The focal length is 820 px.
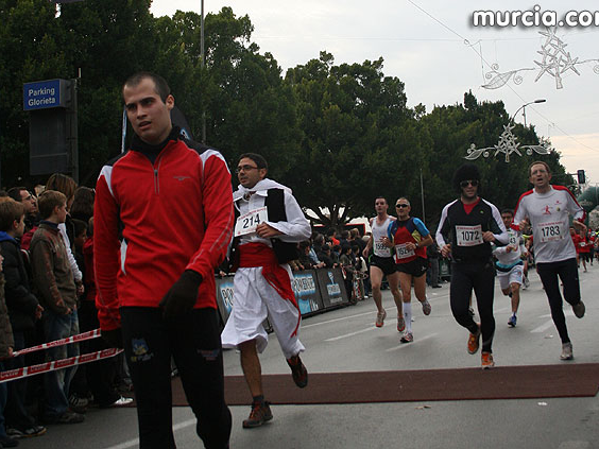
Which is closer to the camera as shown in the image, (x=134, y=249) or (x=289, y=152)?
(x=134, y=249)

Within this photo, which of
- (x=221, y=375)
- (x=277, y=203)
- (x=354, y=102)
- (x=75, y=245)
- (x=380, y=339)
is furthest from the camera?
(x=354, y=102)

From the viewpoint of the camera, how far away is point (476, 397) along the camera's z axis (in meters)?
6.98

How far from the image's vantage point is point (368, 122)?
55.0 m

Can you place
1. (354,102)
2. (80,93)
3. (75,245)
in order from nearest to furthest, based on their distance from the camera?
(75,245) < (80,93) < (354,102)

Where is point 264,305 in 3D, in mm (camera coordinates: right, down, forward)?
(-296, 691, 7035)

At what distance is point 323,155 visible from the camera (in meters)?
52.8

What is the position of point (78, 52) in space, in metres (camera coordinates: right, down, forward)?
(-7.36, -5.72, 27.22)

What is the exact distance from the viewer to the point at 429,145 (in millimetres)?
61815

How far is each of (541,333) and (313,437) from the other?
6811 millimetres

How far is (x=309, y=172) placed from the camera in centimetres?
5286

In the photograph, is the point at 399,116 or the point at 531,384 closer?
the point at 531,384

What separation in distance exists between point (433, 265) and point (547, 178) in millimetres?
21235

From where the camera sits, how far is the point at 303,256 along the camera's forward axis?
19457mm

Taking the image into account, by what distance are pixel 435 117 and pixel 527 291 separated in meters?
51.7

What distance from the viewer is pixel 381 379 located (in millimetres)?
8256

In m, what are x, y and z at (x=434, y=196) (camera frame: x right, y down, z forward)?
(10.32, -2.11, 62.86)

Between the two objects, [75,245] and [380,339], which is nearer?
[75,245]

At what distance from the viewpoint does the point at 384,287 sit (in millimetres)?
29989

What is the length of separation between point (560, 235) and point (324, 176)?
43174 mm

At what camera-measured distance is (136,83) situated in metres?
3.78

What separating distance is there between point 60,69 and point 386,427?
72.7ft

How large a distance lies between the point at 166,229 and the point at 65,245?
4274 millimetres
